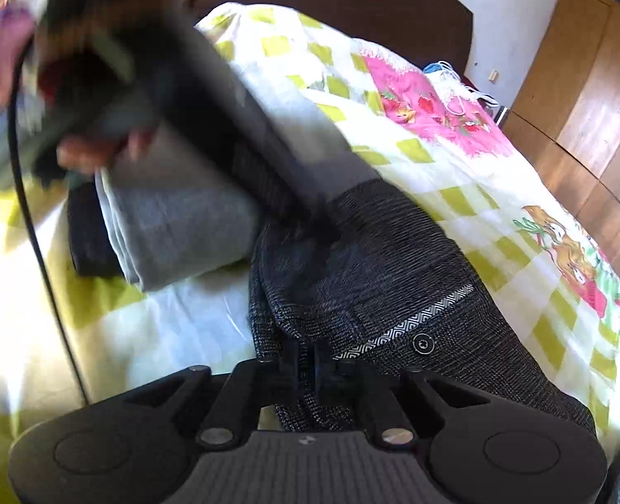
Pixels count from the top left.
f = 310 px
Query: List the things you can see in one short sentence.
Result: A dark garment with a button, folded grey fabric, a patterned bedsheet, a bed, wooden panels, a cable, a hand and black gripper parts are in view.
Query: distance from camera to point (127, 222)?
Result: 0.141 m
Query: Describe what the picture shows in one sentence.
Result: A black gripper is at a dark folded garment on a bed with a yellow-and-white checked sheet, while a blurry hand-held black device and folded grey fabric appear at the left.
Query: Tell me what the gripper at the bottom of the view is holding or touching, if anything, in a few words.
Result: The dark textured garment.
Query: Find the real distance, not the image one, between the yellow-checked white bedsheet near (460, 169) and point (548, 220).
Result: 0.302 m
